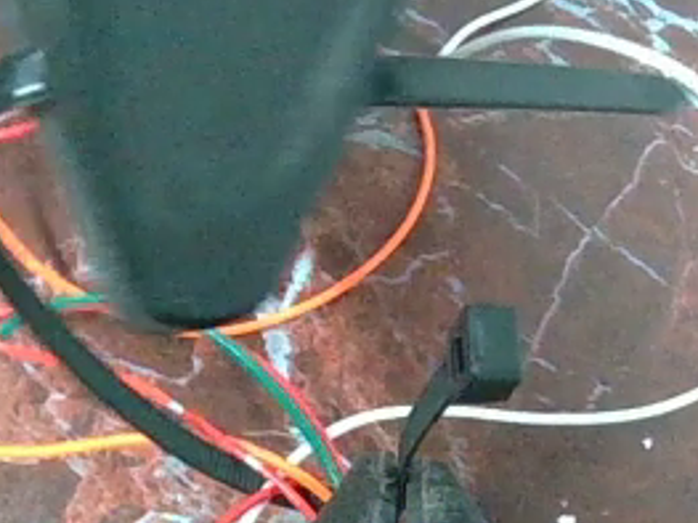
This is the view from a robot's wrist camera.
greater camera distance (the surface at (431, 250), the surface at (579, 11)) ... surface at (579, 11)
depth to the surface at (648, 476) (m) ... 0.199
farther from camera (the surface at (582, 237) vs the surface at (179, 261)) ... surface at (582, 237)
direct distance the surface at (579, 11)–the surface at (179, 261) (m) ... 0.186
